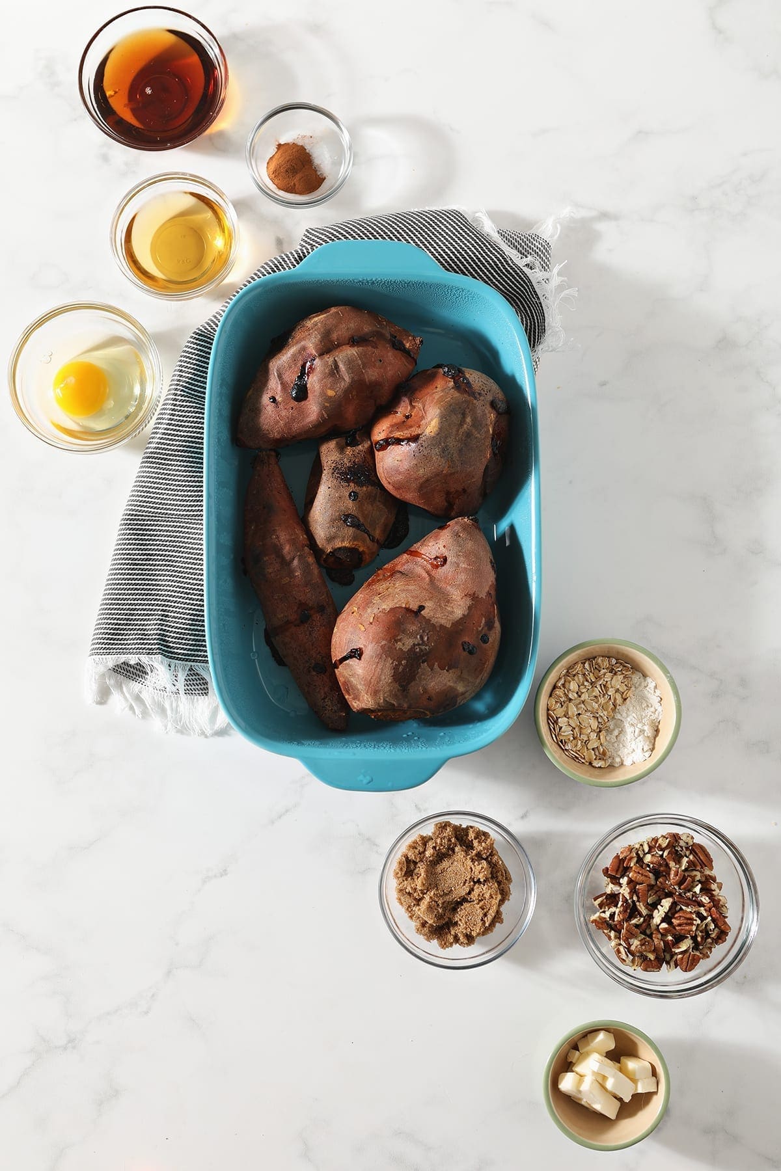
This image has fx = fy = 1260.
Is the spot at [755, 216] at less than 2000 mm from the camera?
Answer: yes
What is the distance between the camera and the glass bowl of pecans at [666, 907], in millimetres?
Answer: 831 mm
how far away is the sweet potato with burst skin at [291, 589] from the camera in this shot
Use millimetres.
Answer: 824 mm
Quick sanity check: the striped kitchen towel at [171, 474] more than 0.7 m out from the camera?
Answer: yes
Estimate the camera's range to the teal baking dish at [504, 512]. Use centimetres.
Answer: 85.0 cm
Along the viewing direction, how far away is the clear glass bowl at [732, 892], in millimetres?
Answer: 856 mm
